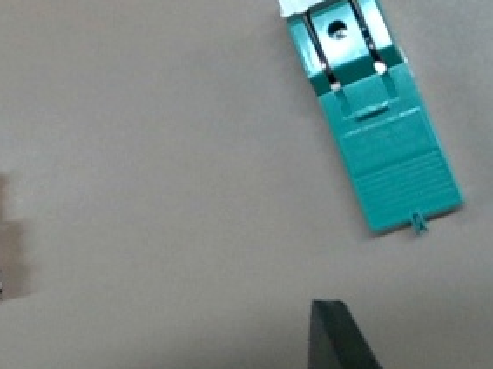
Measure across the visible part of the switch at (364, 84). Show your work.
True span ≈ 4.3 cm
Endpoints: (320, 103), (408, 66)
Apparent span = √((408 - 320)² + (103 - 66)²) = 95 px
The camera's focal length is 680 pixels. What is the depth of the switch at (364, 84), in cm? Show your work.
Distance from the camera = focal length · true span / apparent span = 680 · 4.3 / 95 = 30.8 cm
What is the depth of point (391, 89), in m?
0.309
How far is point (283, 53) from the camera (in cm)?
36.0
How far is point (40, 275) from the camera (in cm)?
40.4
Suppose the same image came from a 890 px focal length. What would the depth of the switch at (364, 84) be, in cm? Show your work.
Distance from the camera = focal length · true span / apparent span = 890 · 4.3 / 95 = 40.3 cm
